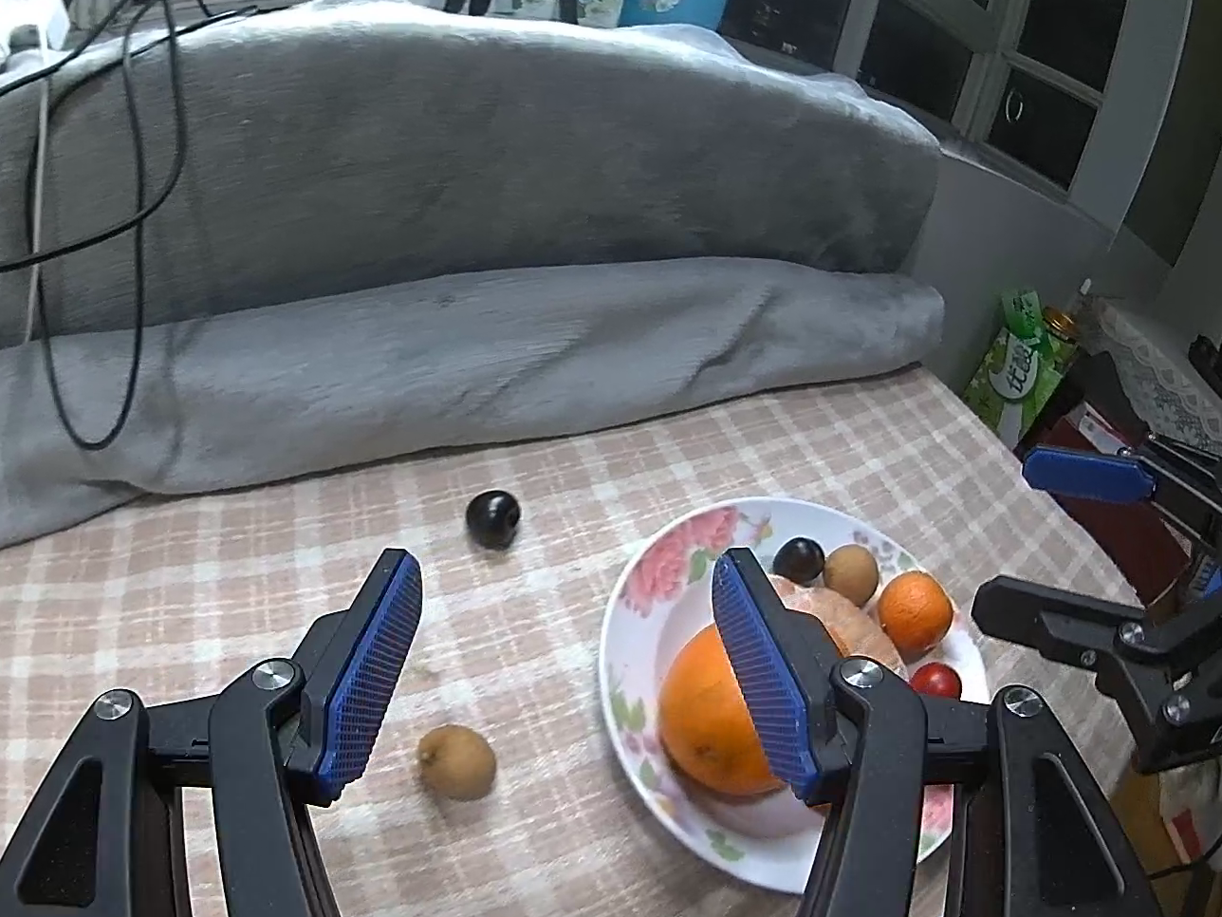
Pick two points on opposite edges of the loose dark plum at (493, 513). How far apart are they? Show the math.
True span ≈ 2.8 cm
Opposite edges: (493, 489), (493, 551)
Apparent span = 551 − 489 = 62 px
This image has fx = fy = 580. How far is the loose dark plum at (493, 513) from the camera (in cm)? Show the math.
Distance from the camera = focal length × true span ÷ apparent span = 580 × 2.8 ÷ 62 = 26.2 cm
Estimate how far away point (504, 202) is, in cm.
28.1
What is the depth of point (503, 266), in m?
0.306
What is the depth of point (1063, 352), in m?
0.597
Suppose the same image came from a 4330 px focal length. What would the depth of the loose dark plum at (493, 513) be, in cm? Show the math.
Distance from the camera = focal length × true span ÷ apparent span = 4330 × 2.8 ÷ 62 = 195.5 cm
